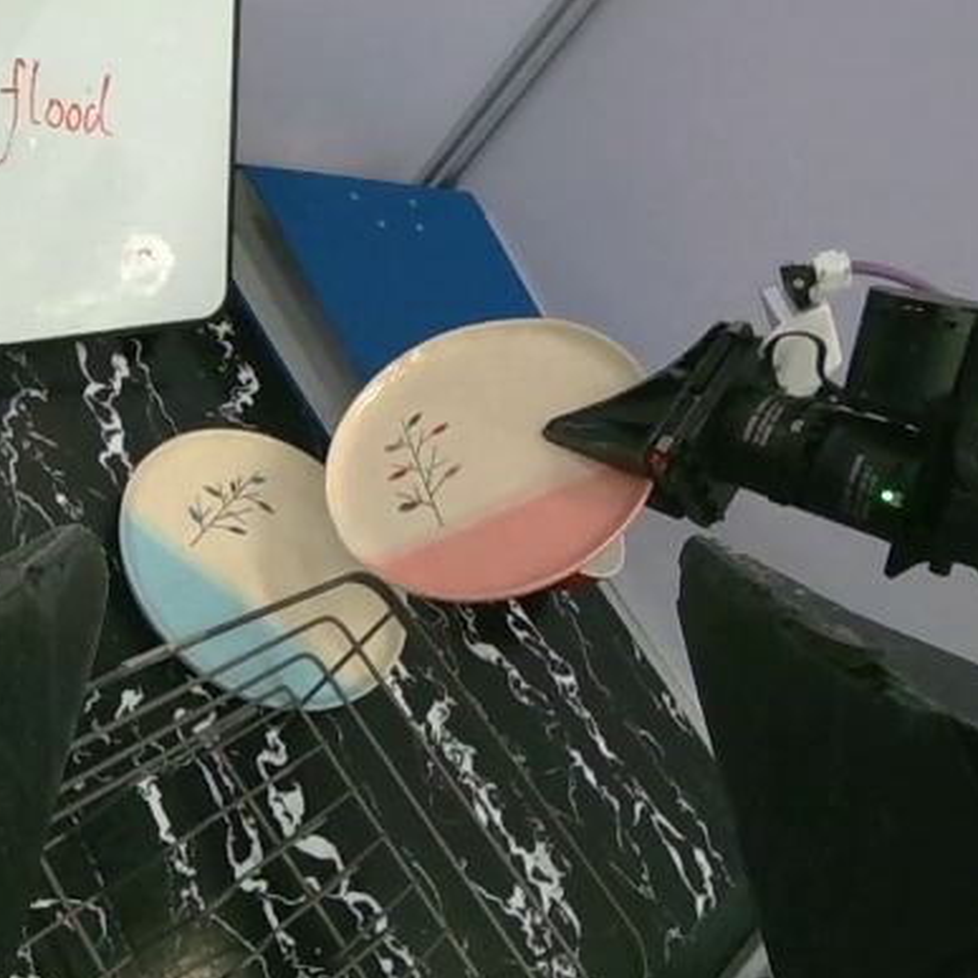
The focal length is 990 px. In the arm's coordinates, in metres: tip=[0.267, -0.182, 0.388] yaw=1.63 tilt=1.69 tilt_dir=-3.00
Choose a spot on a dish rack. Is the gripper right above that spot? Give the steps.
Dish rack: at (271, 863)
Where the gripper would land: left of the picture
Offset right in the picture ≈ 0.168 m
Offset up in the picture ≈ 0.141 m
Picture right, in the arm's axes = (cos(yaw), sin(yaw)) = (cos(1.63), sin(1.63)) = (-0.059, 0.998)
Picture up, in the arm's axes = (-sin(yaw), cos(yaw)) = (-0.998, -0.059)
Move = offset right · picture right + offset up · picture up = 0.168 · (-0.059, 0.998) + 0.141 · (-0.998, -0.059) = (-0.151, 0.159) m
Target = tip + move = (0.267, -0.182) + (-0.151, 0.159) = (0.116, -0.023) m
Length of the move = √((-0.151)² + 0.159²) = 0.219 m
Lined up (within 0.02 m)? 0.219 ≥ 0.02, so no
